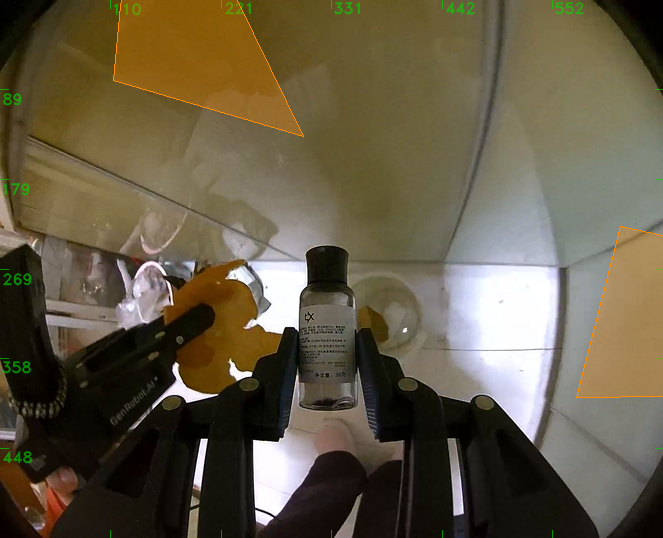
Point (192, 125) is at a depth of twelve centimetres.
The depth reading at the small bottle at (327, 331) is eleven centimetres.
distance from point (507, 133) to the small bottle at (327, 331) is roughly fourteen centimetres
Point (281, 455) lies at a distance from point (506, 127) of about eighty-two centimetres.
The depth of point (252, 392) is seven centimetres.
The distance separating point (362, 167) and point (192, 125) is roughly twelve centimetres.
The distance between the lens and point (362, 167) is seventeen centimetres.
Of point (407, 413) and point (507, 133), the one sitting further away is point (507, 133).
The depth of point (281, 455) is fifty-nine centimetres.
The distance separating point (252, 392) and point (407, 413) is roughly five centimetres.
